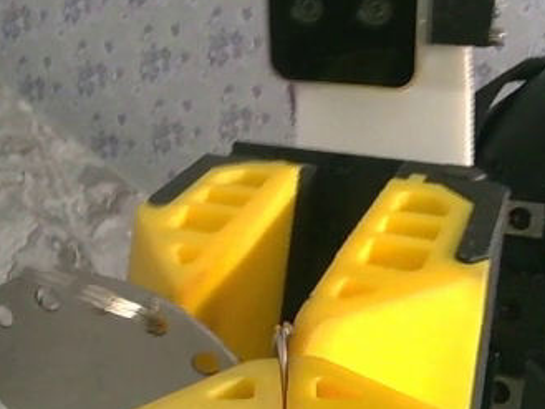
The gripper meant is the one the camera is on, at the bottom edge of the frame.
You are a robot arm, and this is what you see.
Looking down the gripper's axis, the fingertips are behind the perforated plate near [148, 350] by 1.4 cm.
